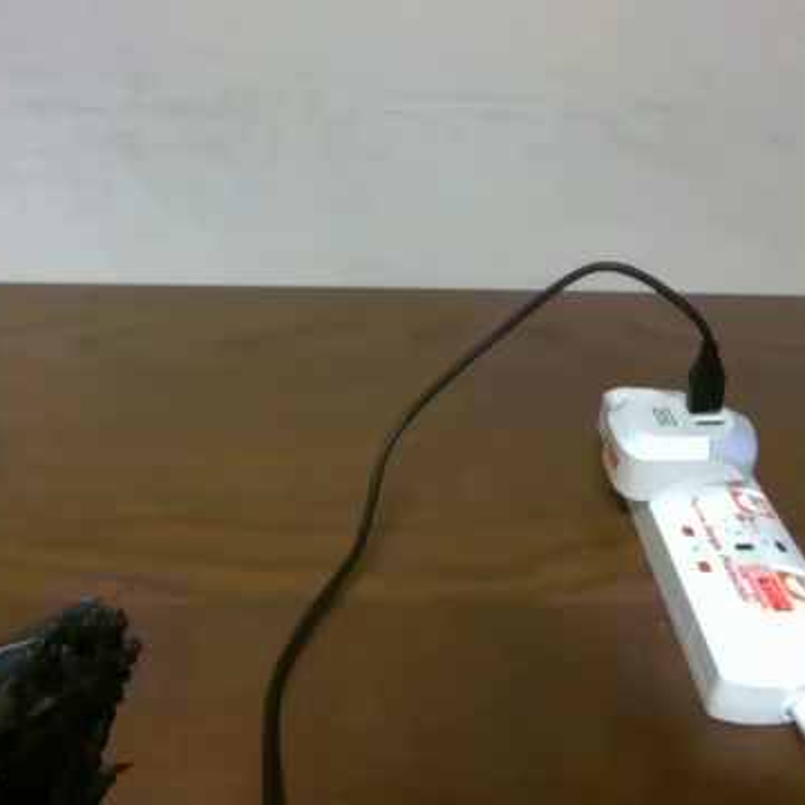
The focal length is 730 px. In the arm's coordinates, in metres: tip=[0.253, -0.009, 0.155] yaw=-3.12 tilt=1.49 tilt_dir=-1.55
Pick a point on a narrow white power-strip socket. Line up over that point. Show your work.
Narrow white power-strip socket: pixel (759, 624)
Where the gripper would land: below the image
Error right in the image ≈ 0.114 m
Error up in the image ≈ 0.136 m
Image right, in the arm's axes = (cos(yaw), sin(yaw)) = (cos(-3.12), sin(-3.12)) = (-1.000, -0.022)
Image up, in the arm's axes = (-sin(yaw), cos(yaw)) = (0.022, -1.000)
Move = error right × image right + error up × image up = 0.114 × (-1.000, -0.022) + 0.136 × (0.022, -1.000) = (-0.111, -0.139) m
Target = tip + move = (0.253, -0.009) + (-0.111, -0.139) = (0.142, -0.148) m
Length of the move = √((-0.111)² + (-0.139)²) = 0.178 m
Lined up before the move (within 0.02 m)? 0.178 ≥ 0.02, so no
